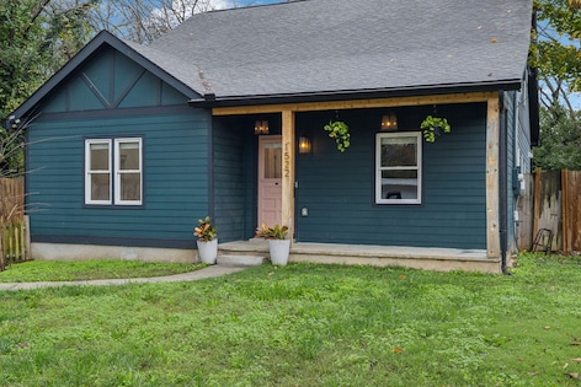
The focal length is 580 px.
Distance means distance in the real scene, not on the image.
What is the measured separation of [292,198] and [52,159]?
5280 millimetres

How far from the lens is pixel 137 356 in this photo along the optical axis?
4.51m

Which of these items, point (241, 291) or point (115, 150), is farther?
point (115, 150)

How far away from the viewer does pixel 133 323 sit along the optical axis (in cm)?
562

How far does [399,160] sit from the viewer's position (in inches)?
418

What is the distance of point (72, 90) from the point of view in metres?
11.5

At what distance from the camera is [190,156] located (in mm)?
10630

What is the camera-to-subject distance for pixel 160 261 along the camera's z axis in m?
10.7

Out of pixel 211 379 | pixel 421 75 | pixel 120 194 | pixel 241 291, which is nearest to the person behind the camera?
pixel 211 379

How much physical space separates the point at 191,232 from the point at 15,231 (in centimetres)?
365

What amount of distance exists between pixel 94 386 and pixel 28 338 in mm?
1480

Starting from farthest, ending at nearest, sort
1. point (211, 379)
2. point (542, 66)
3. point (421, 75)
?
point (542, 66), point (421, 75), point (211, 379)

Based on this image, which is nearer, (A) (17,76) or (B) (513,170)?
(B) (513,170)

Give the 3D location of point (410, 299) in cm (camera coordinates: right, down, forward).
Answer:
(139, 123, 687)

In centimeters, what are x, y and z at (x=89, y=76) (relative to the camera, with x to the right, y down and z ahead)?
(-404, -235, 1132)

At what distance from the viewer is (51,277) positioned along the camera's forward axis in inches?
350

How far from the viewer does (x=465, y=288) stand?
7661 millimetres

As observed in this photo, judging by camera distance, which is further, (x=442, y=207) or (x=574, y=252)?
(x=574, y=252)

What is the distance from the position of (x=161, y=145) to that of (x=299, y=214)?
2.97 meters

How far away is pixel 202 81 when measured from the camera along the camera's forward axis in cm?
1098

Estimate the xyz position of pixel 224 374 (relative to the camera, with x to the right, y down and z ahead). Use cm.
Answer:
(-48, 131, 419)

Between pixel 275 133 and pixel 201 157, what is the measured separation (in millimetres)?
1765

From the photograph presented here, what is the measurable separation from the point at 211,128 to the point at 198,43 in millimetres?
4156
